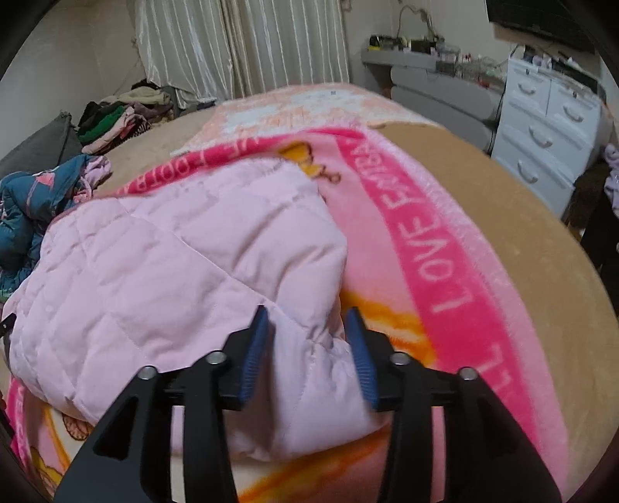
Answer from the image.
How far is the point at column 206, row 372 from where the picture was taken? 6.6 cm
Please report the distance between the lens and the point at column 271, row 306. 12.2 cm
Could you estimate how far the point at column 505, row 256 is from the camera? 21.2 cm
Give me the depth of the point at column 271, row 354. 10.5 cm
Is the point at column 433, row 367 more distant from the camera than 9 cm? Yes
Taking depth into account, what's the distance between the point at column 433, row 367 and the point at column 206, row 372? 16.7 cm
